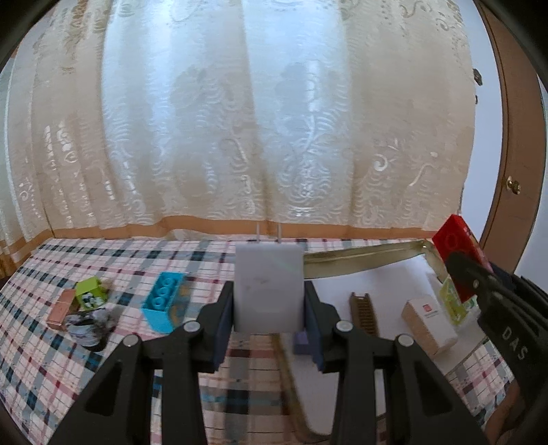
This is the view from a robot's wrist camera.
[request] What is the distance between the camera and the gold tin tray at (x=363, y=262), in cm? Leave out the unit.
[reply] 27.7
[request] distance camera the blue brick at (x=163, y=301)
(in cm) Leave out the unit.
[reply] 18.8
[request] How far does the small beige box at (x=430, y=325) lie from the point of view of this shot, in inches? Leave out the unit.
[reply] 6.3
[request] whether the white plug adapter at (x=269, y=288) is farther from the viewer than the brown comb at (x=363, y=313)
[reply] no
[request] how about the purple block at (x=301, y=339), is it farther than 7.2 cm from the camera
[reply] yes
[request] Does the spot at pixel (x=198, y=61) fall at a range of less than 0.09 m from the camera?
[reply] no
